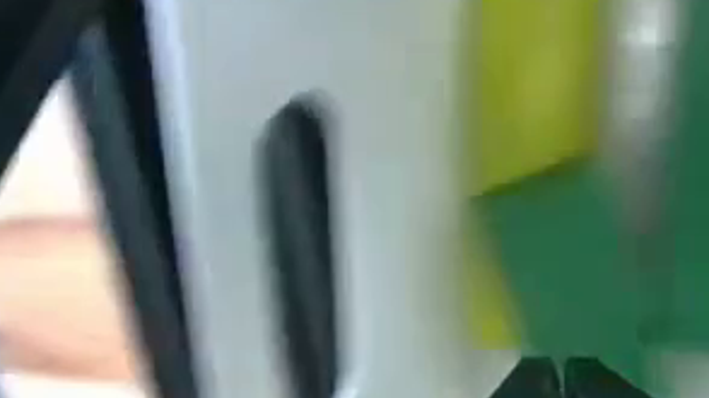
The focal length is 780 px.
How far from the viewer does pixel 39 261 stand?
0.911 feet

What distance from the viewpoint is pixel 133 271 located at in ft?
0.74

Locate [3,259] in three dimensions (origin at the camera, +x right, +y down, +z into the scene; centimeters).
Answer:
(-11.8, 2.1, 29.0)

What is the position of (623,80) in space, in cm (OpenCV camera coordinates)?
(5.3, -2.3, 14.9)

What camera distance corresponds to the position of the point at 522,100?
0.15 meters

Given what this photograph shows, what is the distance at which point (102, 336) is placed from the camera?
26.9cm

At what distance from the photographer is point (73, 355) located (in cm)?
28.3

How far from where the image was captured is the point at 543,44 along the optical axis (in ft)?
0.50

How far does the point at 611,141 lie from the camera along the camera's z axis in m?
0.15

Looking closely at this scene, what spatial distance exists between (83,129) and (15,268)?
0.10 m

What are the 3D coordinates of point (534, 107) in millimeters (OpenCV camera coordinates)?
(36, -18, 153)

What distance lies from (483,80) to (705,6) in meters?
0.04

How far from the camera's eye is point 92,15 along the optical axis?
0.493ft

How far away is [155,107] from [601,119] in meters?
0.11

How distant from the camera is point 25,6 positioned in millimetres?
138
